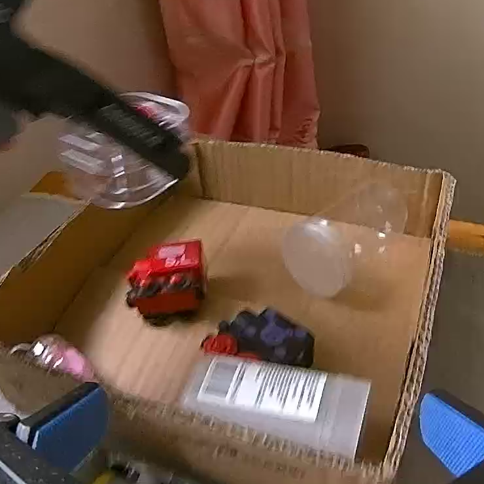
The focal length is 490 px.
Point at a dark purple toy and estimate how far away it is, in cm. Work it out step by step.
Position in the image: (267, 336)
Edge pixels: (217, 328), (314, 342)
Apparent span = √((314 − 217)² + (342 − 328)²) = 98 px
Physical span ≈ 5.7 cm
Depth = focal length × physical span ÷ apparent span = 490 × 5.7 ÷ 98 = 28.5 cm
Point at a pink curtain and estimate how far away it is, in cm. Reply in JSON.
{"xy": [244, 25], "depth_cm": 68.4}
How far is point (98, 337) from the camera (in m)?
0.321
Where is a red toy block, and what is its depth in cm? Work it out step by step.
Position in the image: (169, 280)
Edge pixels: (126, 287), (205, 279)
Apparent span = √((205 − 126)² + (287 − 279)²) = 79 px
Physical span ≈ 5.5 cm
Depth = focal length × physical span ÷ apparent span = 490 × 5.5 ÷ 79 = 34.1 cm
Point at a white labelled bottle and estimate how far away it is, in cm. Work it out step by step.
Position in the image: (276, 401)
Edge pixels: (188, 382), (364, 420)
Apparent span = √((364 − 188)² + (420 − 382)²) = 180 px
Physical span ≈ 8.1 cm
Depth = focal length × physical span ÷ apparent span = 490 × 8.1 ÷ 180 = 22.1 cm
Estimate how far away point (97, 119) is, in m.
0.176
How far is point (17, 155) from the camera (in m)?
0.554
